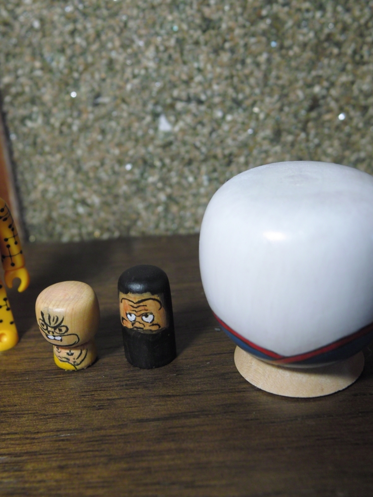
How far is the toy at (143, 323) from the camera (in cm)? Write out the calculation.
Endpoints: (140, 265), (152, 368)
Real size: about 2.8 cm
Size in pixels = sqrt((152 - 140)^2 + (368 - 265)^2) = 104 px
Focal length: about 540 px
Depth = focal length * real size / size in pixels = 540 * 2.8 / 104 = 14.5 cm
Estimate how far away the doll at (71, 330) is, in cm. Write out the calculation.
Endpoints: (67, 281), (67, 370)
Real size: about 2.4 cm
Size in pixels = 370 - 281 = 89 px
Depth = focal length * real size / size in pixels = 540 * 2.4 / 89 = 14.6 cm
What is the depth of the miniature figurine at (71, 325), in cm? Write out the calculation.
Endpoints: (67, 280), (67, 370)
Real size: about 2.4 cm
Size in pixels = 370 - 280 = 90 px
Depth = focal length * real size / size in pixels = 540 * 2.4 / 90 = 14.4 cm
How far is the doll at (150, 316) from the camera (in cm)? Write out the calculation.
Endpoints: (140, 264), (152, 367)
Real size: about 2.8 cm
Size in pixels = sqrt((152 - 140)^2 + (367 - 264)^2) = 104 px
Depth = focal length * real size / size in pixels = 540 * 2.8 / 104 = 14.5 cm
